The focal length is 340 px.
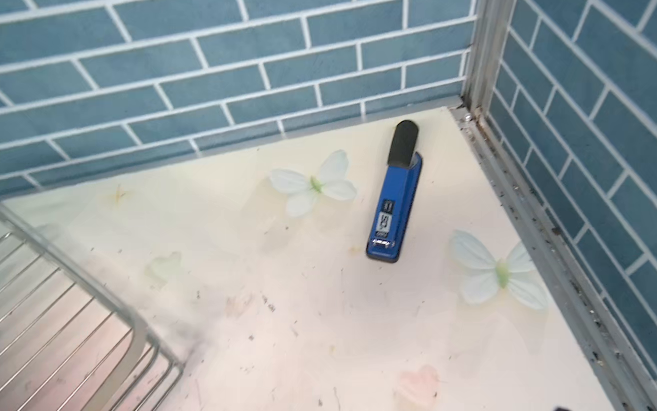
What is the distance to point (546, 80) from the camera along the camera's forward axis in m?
0.375

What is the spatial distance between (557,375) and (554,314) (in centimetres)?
5.5

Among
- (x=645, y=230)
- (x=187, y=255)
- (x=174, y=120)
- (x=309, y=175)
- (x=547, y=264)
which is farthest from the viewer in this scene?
(x=174, y=120)

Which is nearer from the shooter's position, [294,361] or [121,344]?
[294,361]

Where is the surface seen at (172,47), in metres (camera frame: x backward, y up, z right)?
(-0.430, 0.164, -0.171)

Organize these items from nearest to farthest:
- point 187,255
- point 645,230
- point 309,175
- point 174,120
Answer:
point 645,230 < point 187,255 < point 309,175 < point 174,120

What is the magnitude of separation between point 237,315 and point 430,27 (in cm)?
41.1

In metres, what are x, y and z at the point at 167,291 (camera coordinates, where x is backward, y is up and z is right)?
(-0.382, -0.089, -0.167)

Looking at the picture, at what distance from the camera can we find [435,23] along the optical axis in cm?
45.1

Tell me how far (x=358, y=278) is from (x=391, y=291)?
3.7 centimetres

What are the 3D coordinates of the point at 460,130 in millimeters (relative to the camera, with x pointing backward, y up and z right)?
(-462, 97, 188)

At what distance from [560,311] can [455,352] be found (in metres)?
0.116

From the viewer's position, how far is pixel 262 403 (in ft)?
0.976

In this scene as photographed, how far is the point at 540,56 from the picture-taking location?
37.8 centimetres

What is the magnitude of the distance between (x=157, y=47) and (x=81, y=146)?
0.180 metres

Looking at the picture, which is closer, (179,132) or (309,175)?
(309,175)

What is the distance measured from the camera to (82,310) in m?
0.382

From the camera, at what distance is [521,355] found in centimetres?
28.1

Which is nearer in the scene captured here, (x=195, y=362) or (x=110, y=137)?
(x=195, y=362)

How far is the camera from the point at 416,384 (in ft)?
0.931

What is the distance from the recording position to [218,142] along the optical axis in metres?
0.531

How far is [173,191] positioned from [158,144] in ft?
0.292

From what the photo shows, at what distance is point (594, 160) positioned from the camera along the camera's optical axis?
1.047ft
